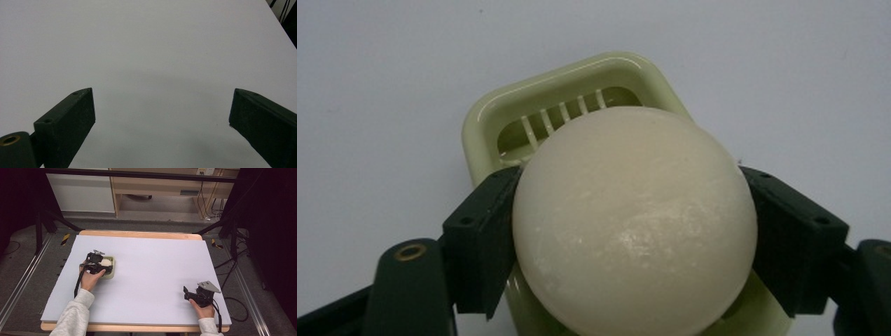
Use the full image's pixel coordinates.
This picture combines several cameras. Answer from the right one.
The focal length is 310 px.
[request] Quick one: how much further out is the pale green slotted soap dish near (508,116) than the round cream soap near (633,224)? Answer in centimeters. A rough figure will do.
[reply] 6 centimetres
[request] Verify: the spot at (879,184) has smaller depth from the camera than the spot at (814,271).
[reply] No
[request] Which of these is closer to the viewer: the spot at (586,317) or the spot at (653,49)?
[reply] The spot at (586,317)
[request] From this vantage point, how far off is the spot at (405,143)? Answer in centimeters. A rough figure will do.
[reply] 15 centimetres
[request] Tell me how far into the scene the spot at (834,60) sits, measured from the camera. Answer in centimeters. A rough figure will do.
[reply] 17 centimetres
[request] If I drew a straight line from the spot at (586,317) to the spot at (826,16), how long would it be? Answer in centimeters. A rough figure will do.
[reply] 22 centimetres
